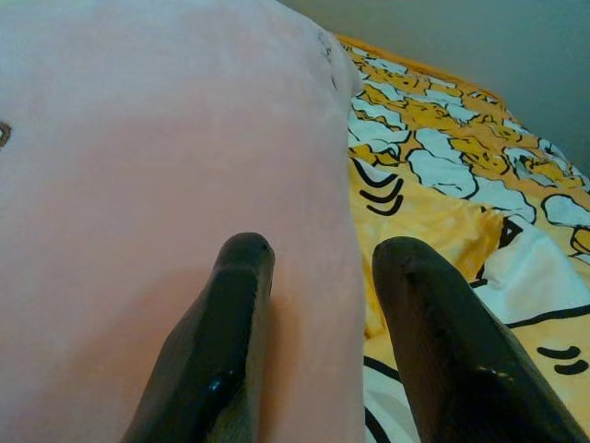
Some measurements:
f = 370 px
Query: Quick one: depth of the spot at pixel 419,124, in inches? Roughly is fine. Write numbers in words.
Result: Twenty-eight inches
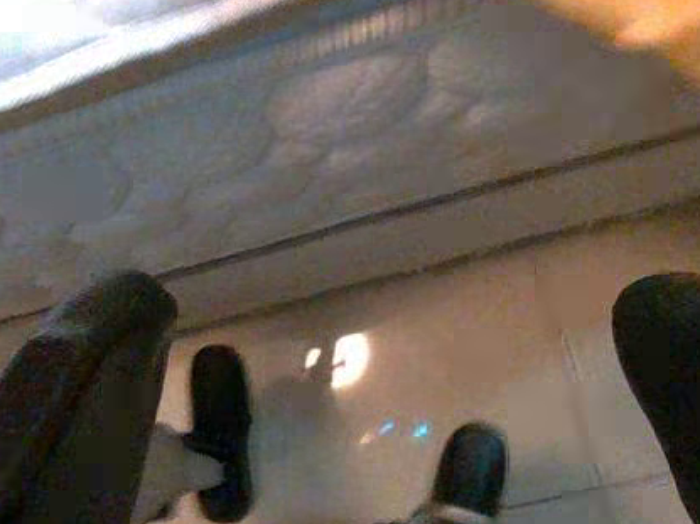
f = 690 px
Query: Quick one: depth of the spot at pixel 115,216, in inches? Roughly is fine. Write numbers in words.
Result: Thirteen inches
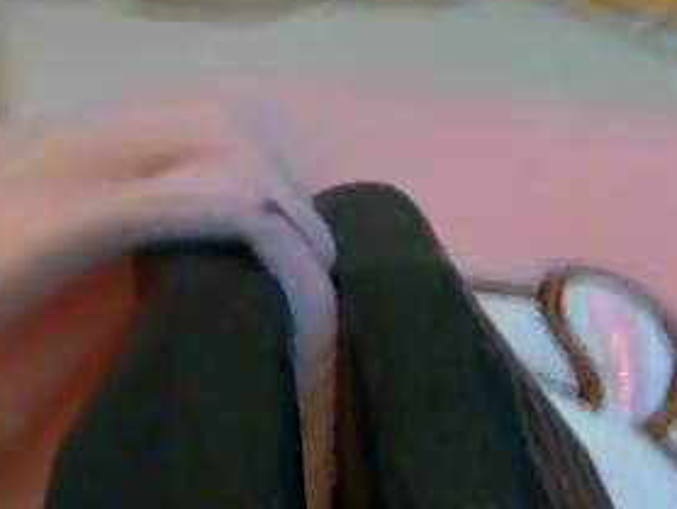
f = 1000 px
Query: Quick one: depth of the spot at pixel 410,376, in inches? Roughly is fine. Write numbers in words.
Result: Three inches
